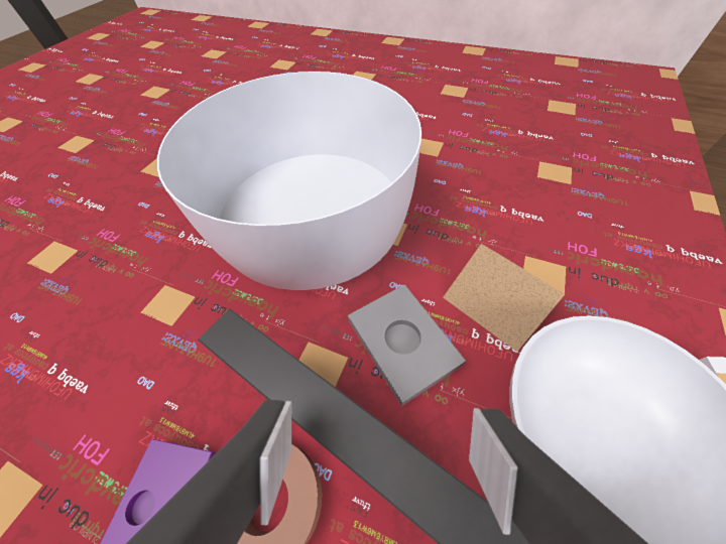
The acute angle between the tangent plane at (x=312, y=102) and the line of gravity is 2°.
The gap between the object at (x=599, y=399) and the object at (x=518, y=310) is 15 mm.
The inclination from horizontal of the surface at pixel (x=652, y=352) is 68°.
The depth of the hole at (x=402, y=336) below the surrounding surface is 9 mm.
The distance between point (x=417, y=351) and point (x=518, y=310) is 90 mm.
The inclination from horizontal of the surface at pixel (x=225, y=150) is 85°.
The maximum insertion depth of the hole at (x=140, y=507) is 7 mm.
